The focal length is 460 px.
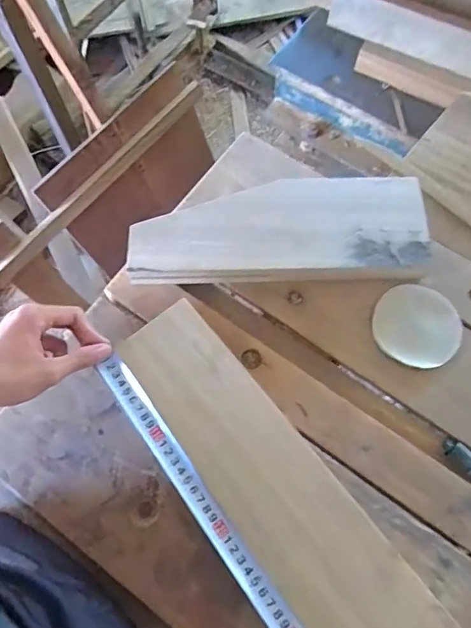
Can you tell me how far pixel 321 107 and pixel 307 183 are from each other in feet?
0.999

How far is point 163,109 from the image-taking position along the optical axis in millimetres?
1151

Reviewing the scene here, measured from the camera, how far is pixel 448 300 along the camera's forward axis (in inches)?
20.41

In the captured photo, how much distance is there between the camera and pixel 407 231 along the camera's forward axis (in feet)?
1.655

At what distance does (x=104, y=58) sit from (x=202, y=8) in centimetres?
50.1

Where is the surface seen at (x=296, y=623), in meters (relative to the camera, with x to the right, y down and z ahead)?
(0.050, 0.254, 0.375)

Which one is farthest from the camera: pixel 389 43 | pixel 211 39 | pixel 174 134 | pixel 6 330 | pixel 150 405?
pixel 211 39

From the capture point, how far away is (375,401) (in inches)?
19.16

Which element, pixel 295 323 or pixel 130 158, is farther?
pixel 130 158

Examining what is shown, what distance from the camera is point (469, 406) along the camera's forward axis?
0.472m

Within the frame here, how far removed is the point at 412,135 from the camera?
684 mm

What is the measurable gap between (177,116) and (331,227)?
83.9 centimetres

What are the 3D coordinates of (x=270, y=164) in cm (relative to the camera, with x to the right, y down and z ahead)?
(4.5, -18.8, 57.6)

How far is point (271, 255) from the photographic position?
495mm

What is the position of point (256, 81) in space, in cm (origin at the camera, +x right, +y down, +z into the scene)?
(7.9, -88.1, 173.6)

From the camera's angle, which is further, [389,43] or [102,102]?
[102,102]

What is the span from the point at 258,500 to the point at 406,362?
8.43 inches

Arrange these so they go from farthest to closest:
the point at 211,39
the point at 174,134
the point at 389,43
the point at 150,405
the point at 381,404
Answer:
the point at 211,39 > the point at 174,134 > the point at 389,43 > the point at 381,404 > the point at 150,405

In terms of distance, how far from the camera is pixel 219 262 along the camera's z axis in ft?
1.619

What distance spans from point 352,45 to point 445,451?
63.0cm

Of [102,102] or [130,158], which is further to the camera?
[102,102]

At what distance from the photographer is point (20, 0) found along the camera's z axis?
2.829 ft

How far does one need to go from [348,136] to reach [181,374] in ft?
1.701
